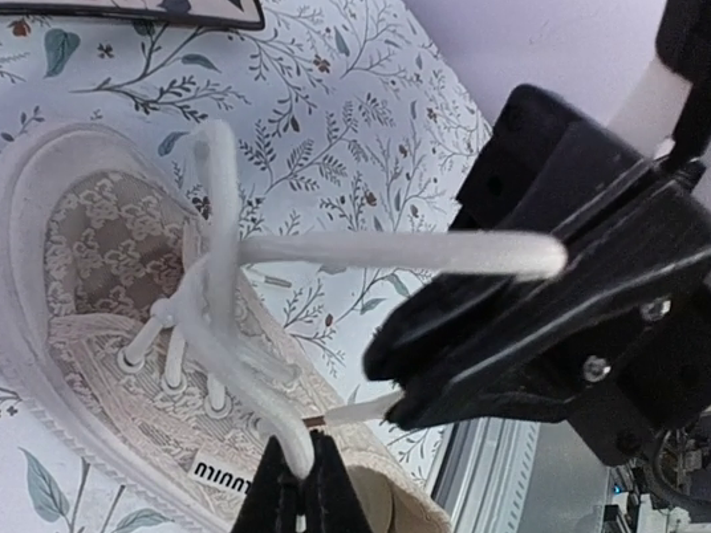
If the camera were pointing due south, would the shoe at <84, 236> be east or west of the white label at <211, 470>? east
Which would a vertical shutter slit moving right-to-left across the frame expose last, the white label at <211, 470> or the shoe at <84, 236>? the shoe
